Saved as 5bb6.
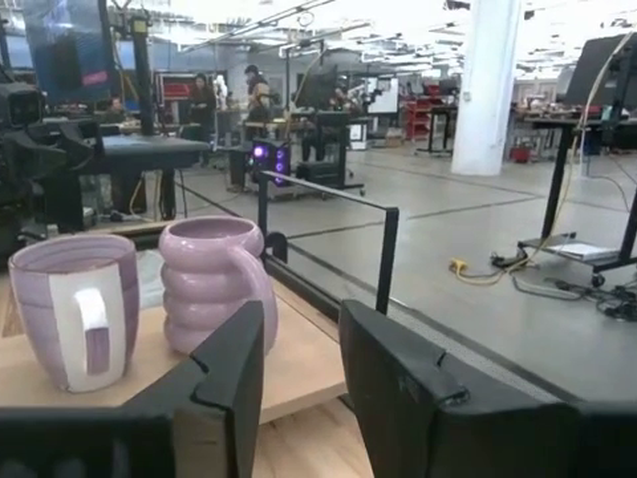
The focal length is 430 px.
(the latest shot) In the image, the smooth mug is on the left.
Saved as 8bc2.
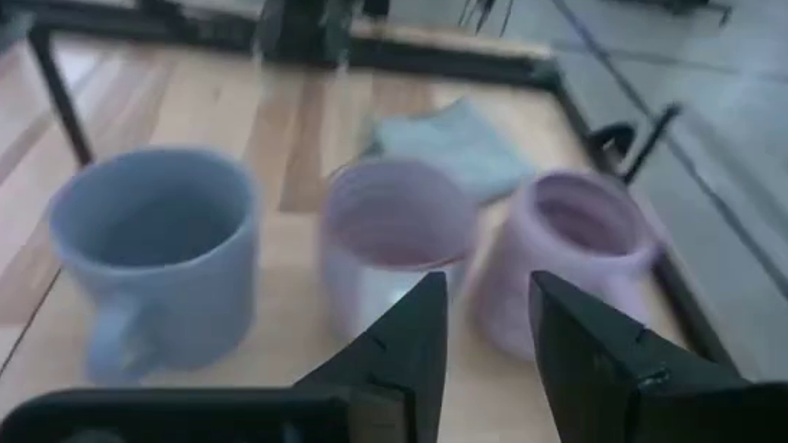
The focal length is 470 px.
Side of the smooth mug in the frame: right.
